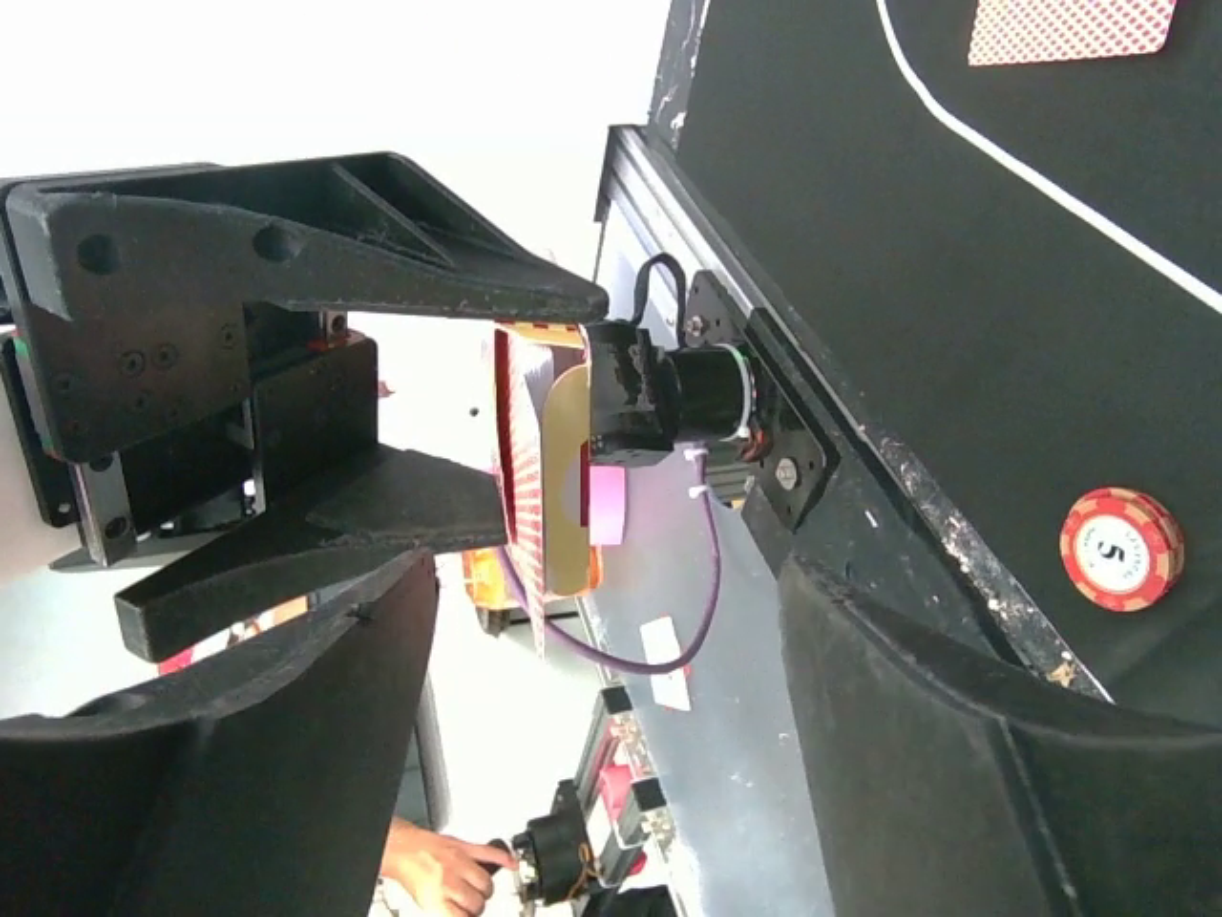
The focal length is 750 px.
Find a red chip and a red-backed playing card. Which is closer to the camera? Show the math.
Red chip: pixel (1121, 543), depth: about 25.6 cm
Red-backed playing card: pixel (1016, 29), depth: about 28.1 cm
Compare the depths: 25.6 < 28.1
Closer to the camera: red chip
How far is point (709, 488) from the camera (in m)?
0.576
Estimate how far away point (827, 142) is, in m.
0.397
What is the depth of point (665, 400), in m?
0.461
